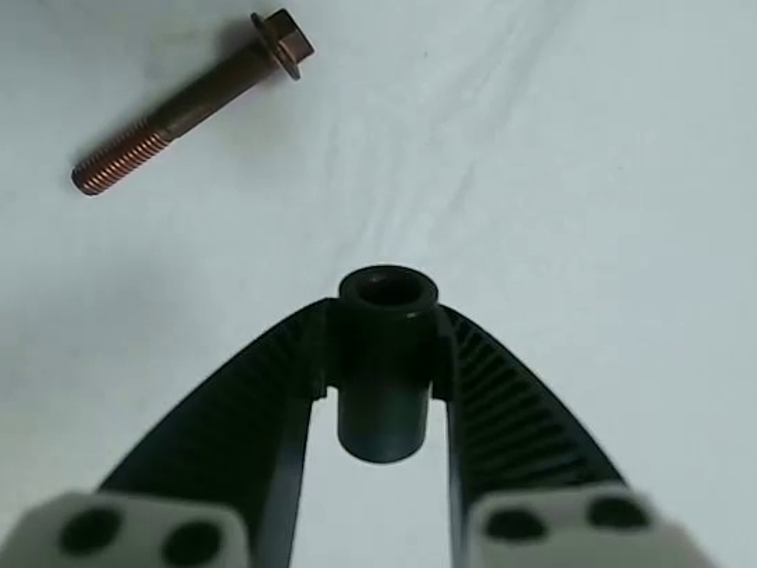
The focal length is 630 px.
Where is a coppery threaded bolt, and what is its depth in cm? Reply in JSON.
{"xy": [281, 46], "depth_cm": 16.2}
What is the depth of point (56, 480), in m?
0.187
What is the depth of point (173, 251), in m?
0.179
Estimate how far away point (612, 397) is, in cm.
22.0
